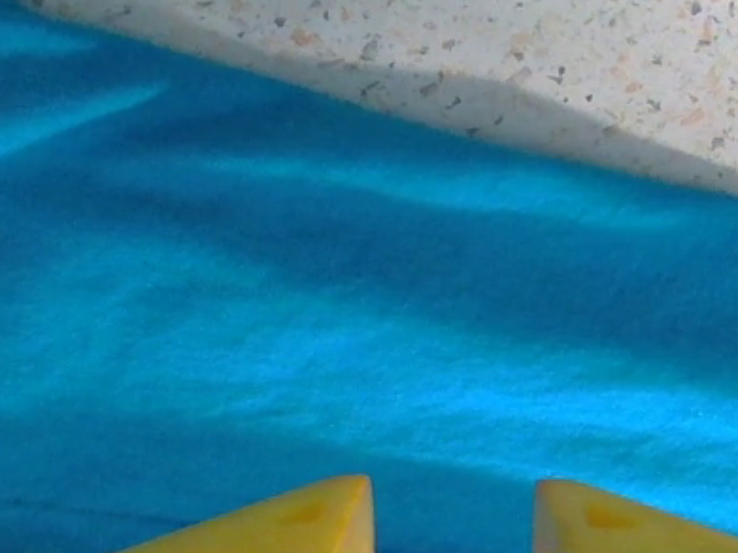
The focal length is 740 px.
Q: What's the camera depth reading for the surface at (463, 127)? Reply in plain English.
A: I'd estimate 15.0cm.
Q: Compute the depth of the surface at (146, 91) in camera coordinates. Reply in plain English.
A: Maybe 13.7cm.
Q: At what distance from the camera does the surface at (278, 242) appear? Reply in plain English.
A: Somewhere near 14.7cm.
